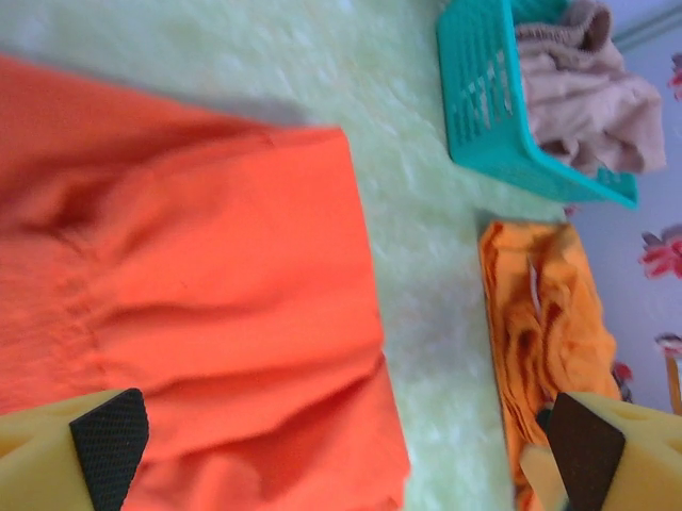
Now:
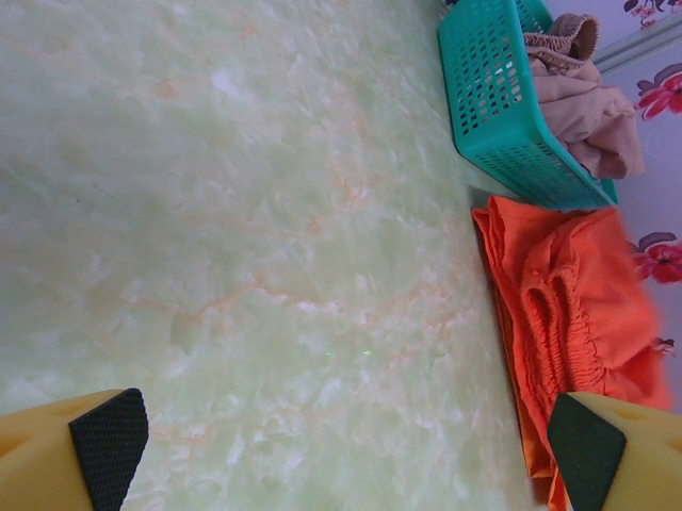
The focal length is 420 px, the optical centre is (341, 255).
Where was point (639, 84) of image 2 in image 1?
[675, 58]
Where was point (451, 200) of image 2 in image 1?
[441, 217]
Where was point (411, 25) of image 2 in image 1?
[404, 28]
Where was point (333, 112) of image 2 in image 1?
hidden
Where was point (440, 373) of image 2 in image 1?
[416, 397]
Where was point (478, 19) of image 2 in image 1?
[474, 20]
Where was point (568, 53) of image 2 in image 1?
[580, 44]
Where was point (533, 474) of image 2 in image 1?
[516, 480]
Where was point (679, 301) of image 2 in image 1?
out of view
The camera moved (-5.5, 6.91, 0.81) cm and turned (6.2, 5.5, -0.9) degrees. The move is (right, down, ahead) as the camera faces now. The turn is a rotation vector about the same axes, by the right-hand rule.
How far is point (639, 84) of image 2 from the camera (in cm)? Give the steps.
Match in image 1: (675, 58)
Lens distortion: small
With the camera's turn undone = (675, 58) rotated by (-6.2, -5.5, 0.9) degrees = (604, 126)
Parallax in y = 126 - 84 = 42 px
Pixels from centre = 126 - 255 = -129 px
Depth = (focal length * move down - pixels from centre * move ahead) / parallax = (420 * 6.91 - (-129) * 0.81) / 42 = (2902.2 - (-104.49)) / 42 = 3006.69 / 42 = 71.6 cm
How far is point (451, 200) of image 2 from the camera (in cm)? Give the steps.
Match in image 1: (441, 217)
Lens distortion: small
With the camera's turn undone = (441, 217) rotated by (-6.2, -5.5, 0.9) degrees = (399, 264)
Parallax in y = 264 - 200 = 64 px
Pixels from centre = 264 - 255 = 9 px
Depth = (focal length * move down - pixels from centre * move ahead) / parallax = (420 * 6.91 - 9 * 0.81) / 64 = (2902.2 - 7.29) / 64 = 2894.91 / 64 = 45.2 cm
